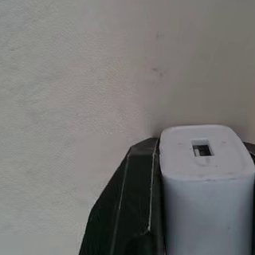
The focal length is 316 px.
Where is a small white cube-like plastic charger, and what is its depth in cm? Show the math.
Pixel: (206, 193)
Edge pixels: (165, 212), (252, 212)
Size in the image = 252 - 165 = 87 px
Real size ~ 2.1 cm
Depth = focal length * real size / size in the image = 316 * 2.1 / 87 = 7.6 cm
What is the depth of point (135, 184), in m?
0.07
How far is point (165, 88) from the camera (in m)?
0.09
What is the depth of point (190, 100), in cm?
9.4
